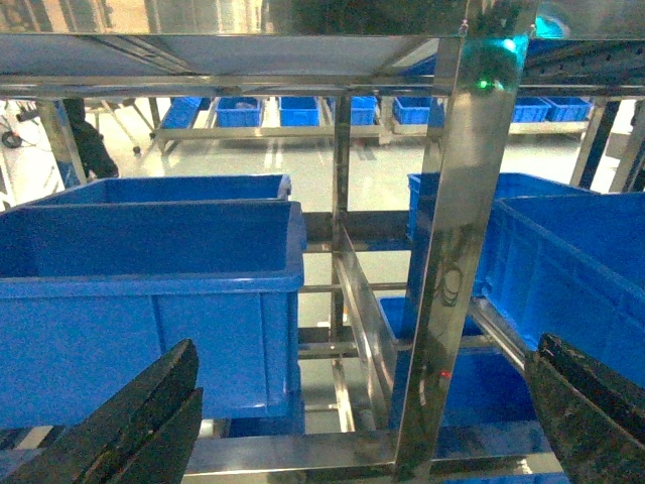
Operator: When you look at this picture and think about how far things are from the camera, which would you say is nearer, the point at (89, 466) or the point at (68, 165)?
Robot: The point at (89, 466)
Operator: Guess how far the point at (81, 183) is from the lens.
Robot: 100.1 cm
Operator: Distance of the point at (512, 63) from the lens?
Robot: 21.7 cm
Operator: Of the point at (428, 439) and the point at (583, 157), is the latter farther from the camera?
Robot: Yes
